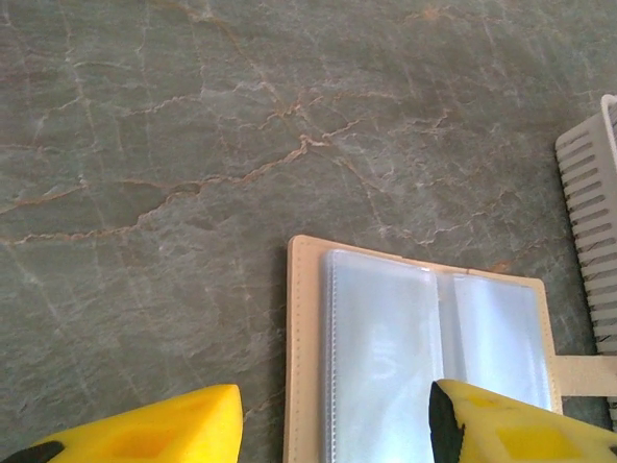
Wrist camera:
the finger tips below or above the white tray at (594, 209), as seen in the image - Below
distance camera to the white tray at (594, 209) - 26.2 cm
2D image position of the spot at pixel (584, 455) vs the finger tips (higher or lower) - Lower
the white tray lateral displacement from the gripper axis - Right: 16.7 cm
